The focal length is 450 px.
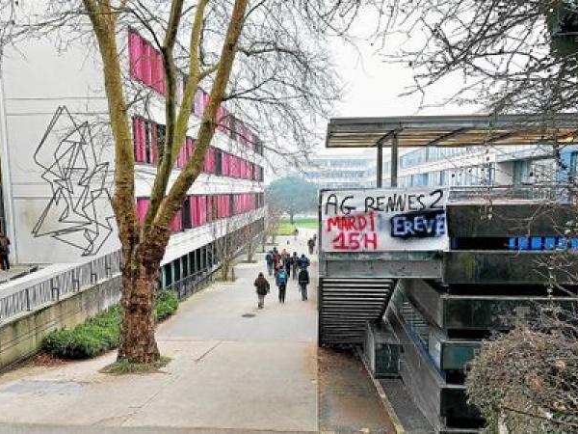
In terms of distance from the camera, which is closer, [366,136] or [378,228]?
[378,228]

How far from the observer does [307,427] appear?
583 centimetres

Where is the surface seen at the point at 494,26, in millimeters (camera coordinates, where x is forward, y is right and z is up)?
(2977, 1338, 1240)

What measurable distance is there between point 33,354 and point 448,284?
901 centimetres

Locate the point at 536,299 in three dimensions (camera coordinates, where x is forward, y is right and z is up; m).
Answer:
(6.81, 3.66, -1.22)

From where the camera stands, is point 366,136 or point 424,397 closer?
point 424,397

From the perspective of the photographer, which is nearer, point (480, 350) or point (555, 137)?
point (555, 137)

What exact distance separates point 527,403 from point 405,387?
613cm

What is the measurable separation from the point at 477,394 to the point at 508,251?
2476 mm

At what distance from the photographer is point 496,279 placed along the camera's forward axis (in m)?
6.91

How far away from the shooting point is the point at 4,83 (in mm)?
15788

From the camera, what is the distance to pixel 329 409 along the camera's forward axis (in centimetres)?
723

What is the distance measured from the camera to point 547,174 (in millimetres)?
3962

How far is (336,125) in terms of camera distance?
9.31 m

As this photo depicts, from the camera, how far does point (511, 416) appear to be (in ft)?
14.2

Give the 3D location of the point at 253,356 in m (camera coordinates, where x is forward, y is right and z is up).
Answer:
(10.14, -0.80, -3.15)

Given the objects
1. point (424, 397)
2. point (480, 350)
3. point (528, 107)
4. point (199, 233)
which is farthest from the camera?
point (199, 233)

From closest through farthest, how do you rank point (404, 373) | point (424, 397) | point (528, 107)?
1. point (528, 107)
2. point (424, 397)
3. point (404, 373)

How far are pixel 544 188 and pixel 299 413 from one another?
4315 mm

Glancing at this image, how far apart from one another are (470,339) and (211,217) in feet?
69.8

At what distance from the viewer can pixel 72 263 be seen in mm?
15833

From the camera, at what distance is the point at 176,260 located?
2200 centimetres

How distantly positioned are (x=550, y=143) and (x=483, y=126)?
6332 millimetres
